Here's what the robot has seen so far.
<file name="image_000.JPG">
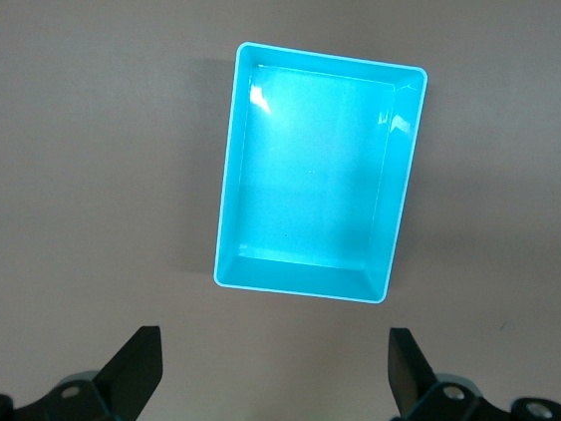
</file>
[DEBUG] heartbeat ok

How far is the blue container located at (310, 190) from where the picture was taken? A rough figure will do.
Around 0.61m

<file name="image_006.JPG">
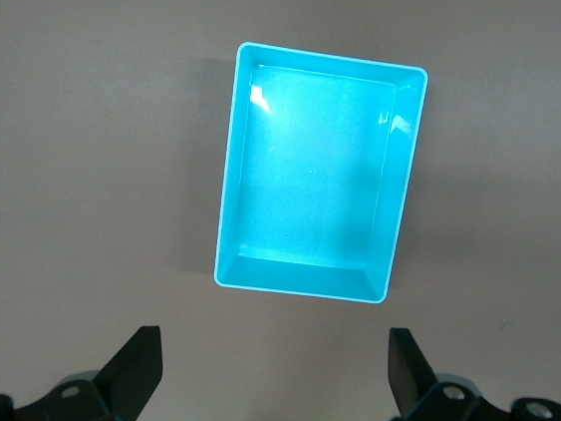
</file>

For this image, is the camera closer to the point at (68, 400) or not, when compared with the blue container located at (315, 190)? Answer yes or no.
Yes

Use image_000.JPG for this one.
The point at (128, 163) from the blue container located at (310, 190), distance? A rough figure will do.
Around 0.28m

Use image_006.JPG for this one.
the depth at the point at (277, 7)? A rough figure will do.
Around 0.55m

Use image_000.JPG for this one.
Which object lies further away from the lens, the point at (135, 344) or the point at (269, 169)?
The point at (269, 169)

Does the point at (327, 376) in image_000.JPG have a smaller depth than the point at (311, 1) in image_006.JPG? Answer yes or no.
No

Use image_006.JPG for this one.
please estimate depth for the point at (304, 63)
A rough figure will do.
Around 0.53m

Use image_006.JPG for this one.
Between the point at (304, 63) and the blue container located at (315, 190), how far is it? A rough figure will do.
Around 0.19m

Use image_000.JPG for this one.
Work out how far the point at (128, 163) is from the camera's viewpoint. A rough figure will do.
Around 0.60m

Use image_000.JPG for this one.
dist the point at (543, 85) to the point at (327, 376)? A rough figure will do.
Around 0.59m

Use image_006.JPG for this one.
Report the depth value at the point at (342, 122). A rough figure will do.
Around 0.59m

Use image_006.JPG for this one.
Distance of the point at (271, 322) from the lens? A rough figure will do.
Around 0.66m

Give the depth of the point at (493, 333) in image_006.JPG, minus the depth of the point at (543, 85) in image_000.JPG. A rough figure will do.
0.09m

